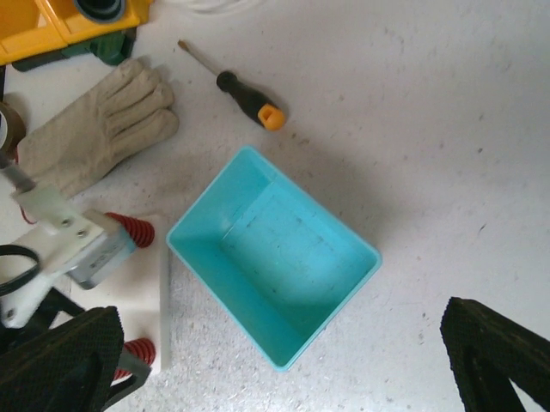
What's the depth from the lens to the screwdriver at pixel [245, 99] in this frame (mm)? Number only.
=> 343
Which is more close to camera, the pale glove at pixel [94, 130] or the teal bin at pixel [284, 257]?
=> teal bin
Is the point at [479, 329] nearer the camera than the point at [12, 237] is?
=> Yes
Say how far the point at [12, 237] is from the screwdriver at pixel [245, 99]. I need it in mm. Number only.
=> 365
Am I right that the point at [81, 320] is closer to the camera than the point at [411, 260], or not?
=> Yes
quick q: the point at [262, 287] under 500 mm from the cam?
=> Yes
